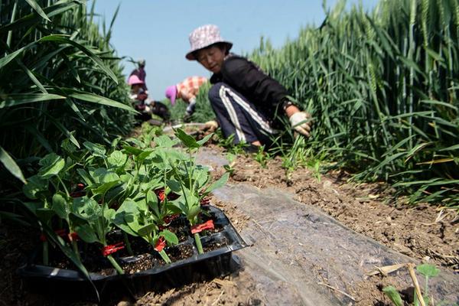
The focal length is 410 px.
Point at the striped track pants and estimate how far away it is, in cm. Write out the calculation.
Position in the image: (239, 115)
Edges: (210, 89), (268, 143)
Size in pixels = sqrt((268 - 210)**2 + (143 - 89)**2) = 79 px
Real size ~ 50.0 cm
Distance = focal length * real size / size in pixels = 410 * 50.0 / 79 = 259.5 cm
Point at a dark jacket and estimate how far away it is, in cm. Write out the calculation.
Position in the image: (252, 84)
Edges: (222, 63), (281, 104)
Size in pixels = sqrt((281 - 222)**2 + (104 - 63)**2) = 72 px
Real size ~ 42.9 cm
Distance = focal length * real size / size in pixels = 410 * 42.9 / 72 = 244.3 cm
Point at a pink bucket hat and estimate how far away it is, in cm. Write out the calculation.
Position in the image: (204, 39)
Edges: (185, 56), (219, 33)
Size in pixels = sqrt((219 - 185)**2 + (56 - 33)**2) = 41 px
Real size ~ 27.0 cm
Distance = focal length * real size / size in pixels = 410 * 27.0 / 41 = 270.0 cm
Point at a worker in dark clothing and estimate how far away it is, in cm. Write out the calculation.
Position in the image: (242, 92)
Edges: (190, 34), (307, 136)
Size in pixels = sqrt((307 - 190)**2 + (136 - 34)**2) = 155 px
Real size ~ 97.5 cm
Distance = focal length * real size / size in pixels = 410 * 97.5 / 155 = 257.9 cm
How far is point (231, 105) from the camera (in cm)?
257.5
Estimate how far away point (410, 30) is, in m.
1.69
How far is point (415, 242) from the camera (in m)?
1.37
